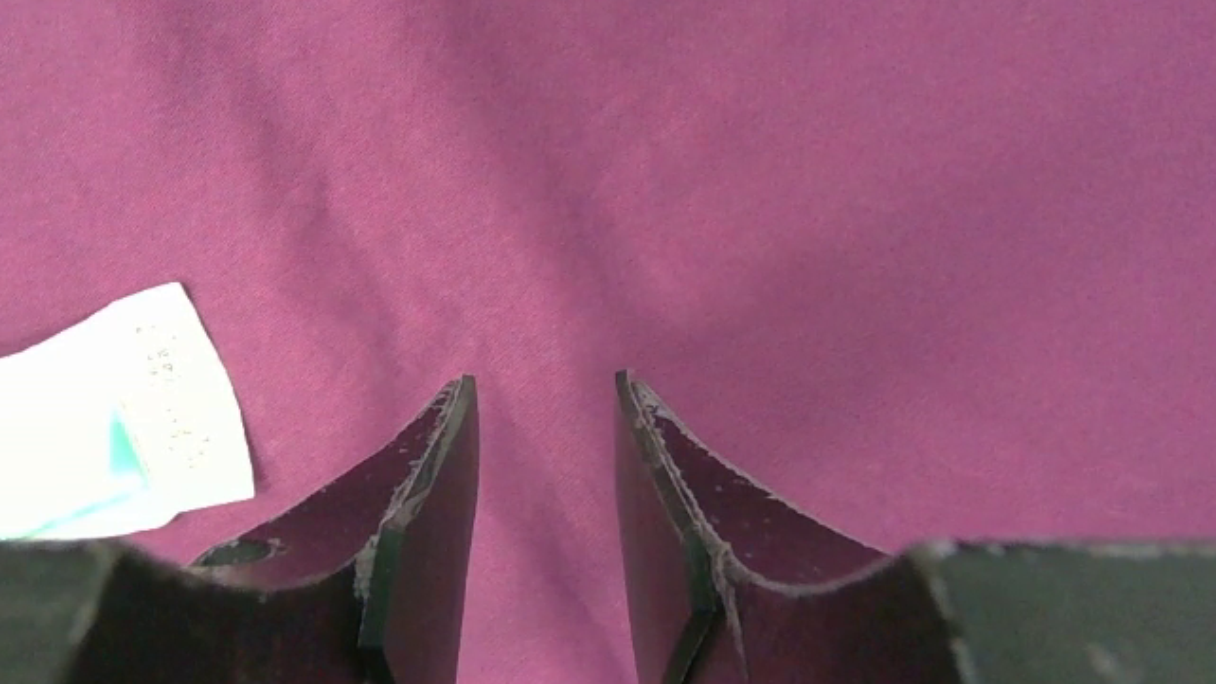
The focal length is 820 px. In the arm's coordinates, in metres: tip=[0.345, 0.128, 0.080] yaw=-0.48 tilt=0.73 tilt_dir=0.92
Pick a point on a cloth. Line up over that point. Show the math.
Cloth: at (855, 135)
Spot straight below the gripper: (507, 322)
Error right in the picture ≈ 0.094 m
Error up in the picture ≈ 0.050 m
Picture right, in the arm's axes = (cos(yaw), sin(yaw)) = (cos(-0.48), sin(-0.48)) = (0.887, -0.462)
Picture up, in the arm's axes = (-sin(yaw), cos(yaw)) = (0.462, 0.887)
Move = error right · picture right + error up · picture up = 0.094 · (0.887, -0.462) + 0.050 · (0.462, 0.887) = (0.106, 0.001) m
Target = tip + move = (0.345, 0.128) + (0.106, 0.001) = (0.451, 0.129) m
Length of the move = √(0.106² + 0.001²) = 0.106 m
Lined up before moving (within 0.02 m)? 0.106 ≥ 0.02, so no
